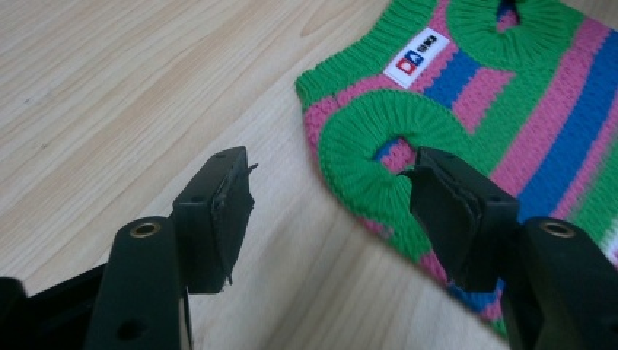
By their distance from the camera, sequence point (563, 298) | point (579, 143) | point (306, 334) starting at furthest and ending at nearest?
point (579, 143) → point (306, 334) → point (563, 298)

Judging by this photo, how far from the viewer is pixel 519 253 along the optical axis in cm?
6.7

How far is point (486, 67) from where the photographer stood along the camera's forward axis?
0.152m

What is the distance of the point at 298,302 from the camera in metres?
0.118

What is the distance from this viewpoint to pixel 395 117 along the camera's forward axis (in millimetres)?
141

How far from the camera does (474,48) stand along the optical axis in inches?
6.14

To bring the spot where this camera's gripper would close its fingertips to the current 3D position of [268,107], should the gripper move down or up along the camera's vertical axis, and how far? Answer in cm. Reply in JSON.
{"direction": "up", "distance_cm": 3.5}

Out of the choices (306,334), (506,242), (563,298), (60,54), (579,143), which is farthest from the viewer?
(60,54)

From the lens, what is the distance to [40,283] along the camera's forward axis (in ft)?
0.402

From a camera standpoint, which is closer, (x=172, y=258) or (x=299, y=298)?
(x=172, y=258)

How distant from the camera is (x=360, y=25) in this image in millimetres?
174

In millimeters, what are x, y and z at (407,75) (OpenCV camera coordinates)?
(46, -47, 149)

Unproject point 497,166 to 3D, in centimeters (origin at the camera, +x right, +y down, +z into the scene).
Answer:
(7.9, -0.3, 13.2)

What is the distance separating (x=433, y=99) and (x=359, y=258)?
80mm

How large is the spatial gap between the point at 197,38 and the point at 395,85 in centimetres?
10.9

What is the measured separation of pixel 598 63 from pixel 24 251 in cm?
27.1

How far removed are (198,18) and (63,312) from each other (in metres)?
0.164

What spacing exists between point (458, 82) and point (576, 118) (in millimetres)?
54

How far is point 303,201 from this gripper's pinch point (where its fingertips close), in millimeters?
27

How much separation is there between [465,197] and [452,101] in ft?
0.277

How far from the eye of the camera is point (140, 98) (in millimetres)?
157

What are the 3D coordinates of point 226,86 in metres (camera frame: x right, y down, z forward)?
(-0.041, -0.044, 0.158)

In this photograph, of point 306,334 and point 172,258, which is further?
point 306,334

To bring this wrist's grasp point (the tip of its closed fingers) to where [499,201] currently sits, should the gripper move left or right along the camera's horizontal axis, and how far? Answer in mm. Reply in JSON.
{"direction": "right", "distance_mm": 32}

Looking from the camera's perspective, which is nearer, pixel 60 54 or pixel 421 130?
pixel 421 130

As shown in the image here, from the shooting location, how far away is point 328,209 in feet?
0.435

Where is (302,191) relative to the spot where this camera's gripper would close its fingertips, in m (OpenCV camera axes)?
(-0.013, 0.005, 0.024)
